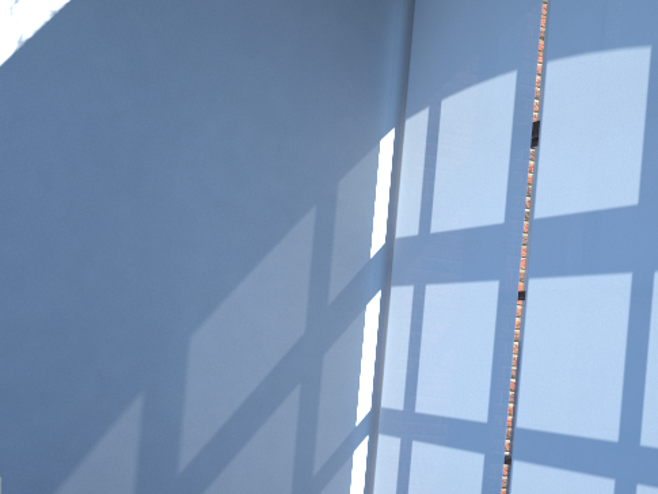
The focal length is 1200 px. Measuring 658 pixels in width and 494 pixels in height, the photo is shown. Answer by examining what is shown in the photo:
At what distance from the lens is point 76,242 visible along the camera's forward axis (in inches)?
222

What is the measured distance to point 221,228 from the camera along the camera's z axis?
5.93 meters

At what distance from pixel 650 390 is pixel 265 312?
233 cm

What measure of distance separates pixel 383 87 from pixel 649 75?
2103mm

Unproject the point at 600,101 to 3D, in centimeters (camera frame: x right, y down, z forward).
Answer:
(105, -56, 469)

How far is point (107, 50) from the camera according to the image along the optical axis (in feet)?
18.9

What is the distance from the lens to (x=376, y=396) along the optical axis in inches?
244

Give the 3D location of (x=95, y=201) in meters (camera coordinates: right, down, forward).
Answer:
(-1.09, -0.21, 5.69)

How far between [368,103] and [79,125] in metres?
1.50

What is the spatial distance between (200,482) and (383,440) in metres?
0.95

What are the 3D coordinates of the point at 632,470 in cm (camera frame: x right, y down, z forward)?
(108, 79, 420)

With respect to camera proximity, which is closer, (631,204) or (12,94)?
(631,204)

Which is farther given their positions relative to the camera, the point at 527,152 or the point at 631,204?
the point at 527,152

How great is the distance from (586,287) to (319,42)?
2.23 m

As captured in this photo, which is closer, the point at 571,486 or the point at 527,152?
the point at 571,486

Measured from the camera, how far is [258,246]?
600 cm

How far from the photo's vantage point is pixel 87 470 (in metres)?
5.59

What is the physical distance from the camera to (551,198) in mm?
4909

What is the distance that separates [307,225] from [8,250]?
57.8 inches

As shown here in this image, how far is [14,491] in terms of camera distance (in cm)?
546

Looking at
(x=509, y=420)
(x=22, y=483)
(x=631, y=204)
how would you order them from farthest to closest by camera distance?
(x=509, y=420), (x=22, y=483), (x=631, y=204)

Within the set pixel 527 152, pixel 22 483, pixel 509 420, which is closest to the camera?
pixel 527 152

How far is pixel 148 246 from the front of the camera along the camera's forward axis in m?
5.78
